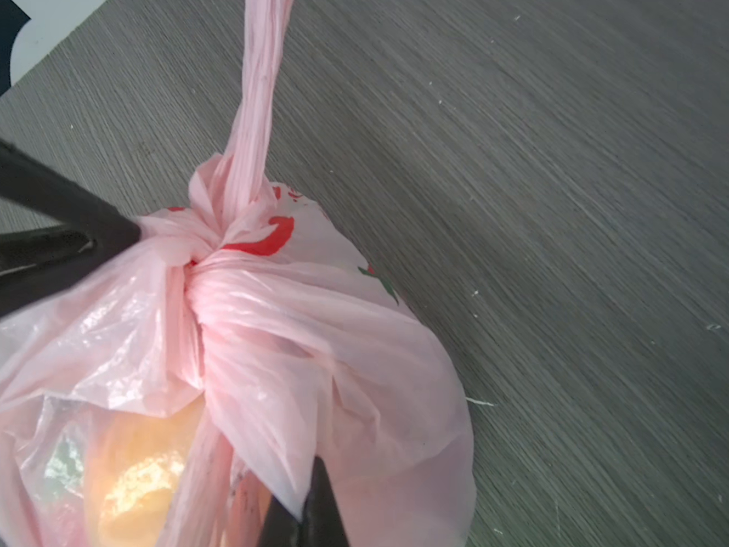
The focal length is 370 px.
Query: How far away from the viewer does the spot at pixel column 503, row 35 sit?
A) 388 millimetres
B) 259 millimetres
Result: B
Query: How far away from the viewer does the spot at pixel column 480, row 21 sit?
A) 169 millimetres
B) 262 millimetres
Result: B
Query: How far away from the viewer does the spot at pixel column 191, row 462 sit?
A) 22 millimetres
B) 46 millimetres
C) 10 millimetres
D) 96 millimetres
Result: D
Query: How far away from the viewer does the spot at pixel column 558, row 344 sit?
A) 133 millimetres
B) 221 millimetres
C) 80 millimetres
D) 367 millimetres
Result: B
